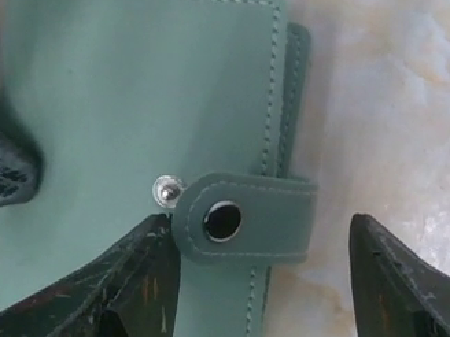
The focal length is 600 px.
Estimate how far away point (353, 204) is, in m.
0.169
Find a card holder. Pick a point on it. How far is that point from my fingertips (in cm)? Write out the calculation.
Where the fingertips would meet: at (261, 227), depth ≈ 14.9 cm
Card holder: at (154, 66), depth ≈ 14.4 cm
Forward = object depth - fingertip depth = 14.4 - 14.9 = -0.5 cm
Right of the fingertips ≈ -2.6 cm
Down from the fingertips ≈ -4.0 cm
Total distance = sqrt(forward^2 + right^2 + down^2) = sqrt((-0.5)^2 + (-2.6)^2 + (-4.0)^2) = 4.8 cm
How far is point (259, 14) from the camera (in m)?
0.140
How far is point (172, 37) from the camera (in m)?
0.142
